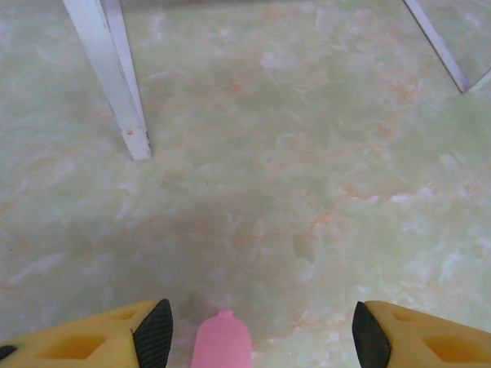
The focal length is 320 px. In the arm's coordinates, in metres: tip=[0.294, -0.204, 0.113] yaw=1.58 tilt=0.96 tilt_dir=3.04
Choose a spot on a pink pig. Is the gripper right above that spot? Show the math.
Pink pig: at (223, 361)
Going straight down, the gripper lands at: (239, 317)
Gap right in the image ≈ -0.007 m
Gap up in the image ≈ -0.020 m
Image right, in the arm's axes = (cos(yaw), sin(yaw)) = (cos(1.58), sin(1.58)) = (-0.009, 1.000)
Image up, in the arm's axes = (-sin(yaw), cos(yaw)) = (-1.000, -0.009)
Move = gap right × image right + gap up × image up = -0.007 × (-0.009, 1.000) + (-0.020) × (-1.000, -0.009) = (0.020, -0.007) m
New position = tip + move = (0.294, -0.204) + (0.020, -0.007) = (0.314, -0.211) m
Distance to move = √(0.020² + (-0.007)²) = 0.021 m
Lined up (within 0.02 m)? 0.021 ≥ 0.02, so no
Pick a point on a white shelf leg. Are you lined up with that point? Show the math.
White shelf leg: at (103, 37)
Going straight down, the gripper lands at: (239, 317)
Gap right in the image ≈ -0.066 m
Gap up in the image ≈ 0.096 m
Image right, in the arm's axes = (cos(yaw), sin(yaw)) = (cos(1.58), sin(1.58)) = (-0.009, 1.000)
Image up, in the arm's axes = (-sin(yaw), cos(yaw)) = (-1.000, -0.009)
Move = gap right × image right + gap up × image up = -0.066 × (-0.009, 1.000) + 0.096 × (-1.000, -0.009) = (-0.095, -0.067) m
New position = tip + move = (0.294, -0.204) + (-0.095, -0.067) = (0.199, -0.271) m
Distance to move = √((-0.095)² + (-0.067)²) = 0.116 m
Lined up (within 0.02 m)? 0.116 ≥ 0.02, so no
